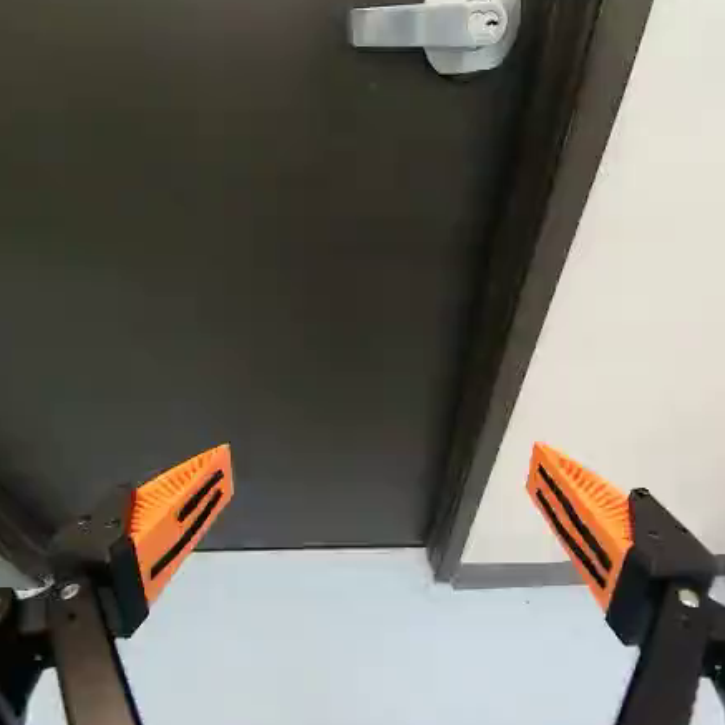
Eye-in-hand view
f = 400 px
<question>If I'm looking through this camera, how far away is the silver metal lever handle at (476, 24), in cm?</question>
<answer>~29.4 cm</answer>
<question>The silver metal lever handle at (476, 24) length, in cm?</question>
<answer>~11.8 cm</answer>
